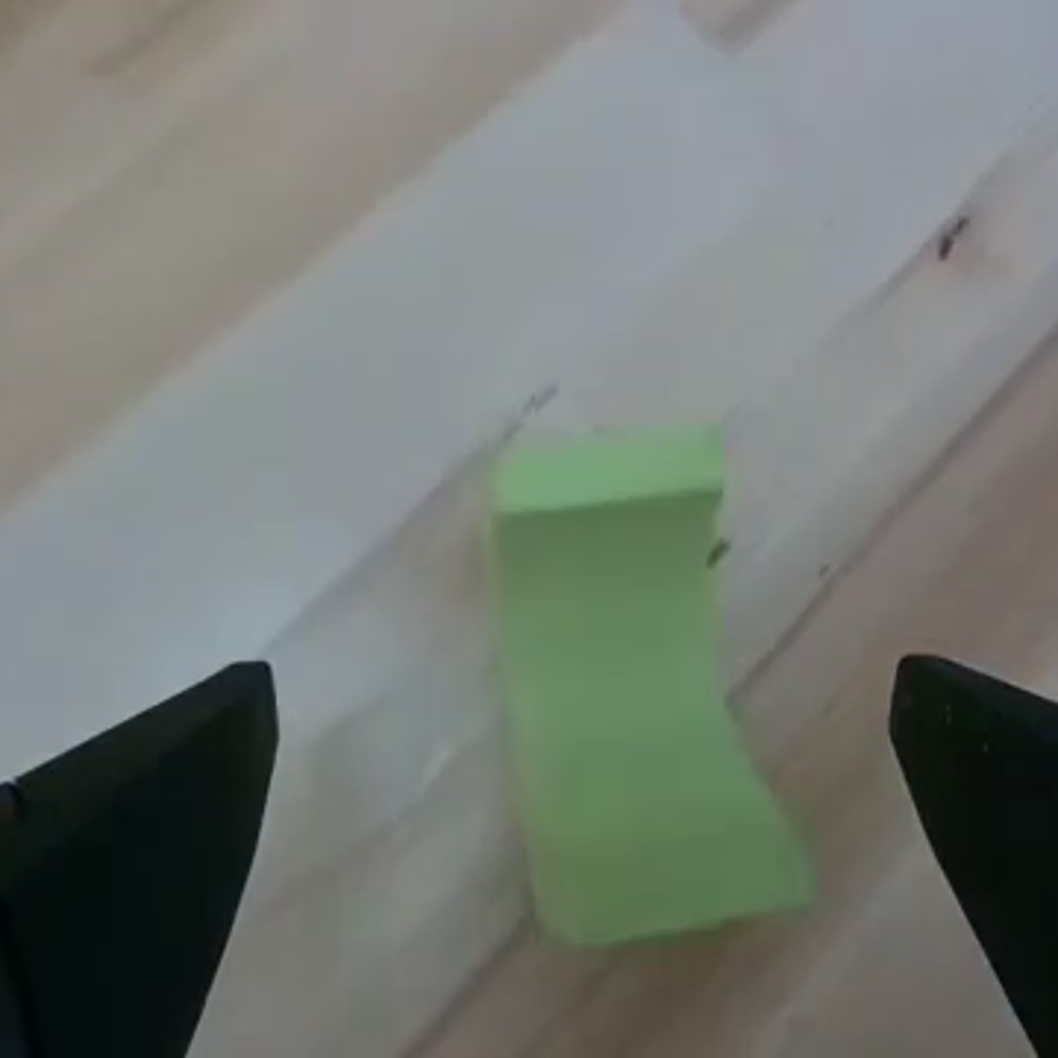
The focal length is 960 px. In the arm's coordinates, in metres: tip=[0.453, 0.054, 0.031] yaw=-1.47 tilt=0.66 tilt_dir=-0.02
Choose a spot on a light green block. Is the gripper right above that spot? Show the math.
Light green block: pixel (633, 692)
Going straight down, the gripper lands at: (561, 722)
Gap right in the image ≈ 0.009 m
Gap up in the image ≈ 0.004 m
Image right, in the arm's axes = (cos(yaw), sin(yaw)) = (cos(-1.47), sin(-1.47)) = (0.101, -0.995)
Image up, in the arm's axes = (-sin(yaw), cos(yaw)) = (0.995, 0.101)
Move = gap right × image right + gap up × image up = 0.009 × (0.101, -0.995) + 0.004 × (0.995, 0.101) = (0.005, -0.009) m
Goal = tip + move = (0.453, 0.054) + (0.005, -0.009) = (0.458, 0.045) m
Distance to move = √(0.005² + (-0.009)²) = 0.010 m
Lined up (within 0.02 m)? 0.010 < 0.02, so yes
